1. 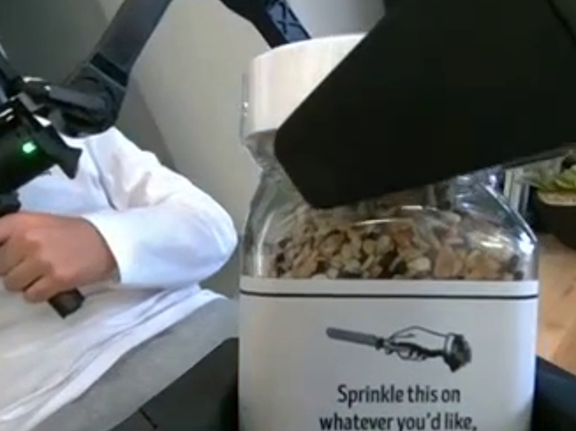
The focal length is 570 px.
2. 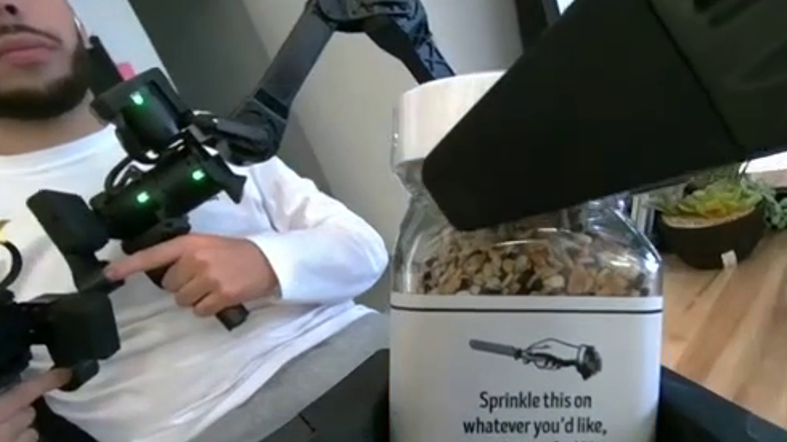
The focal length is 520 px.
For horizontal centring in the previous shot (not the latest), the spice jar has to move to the left.
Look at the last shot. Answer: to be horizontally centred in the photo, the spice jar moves left.
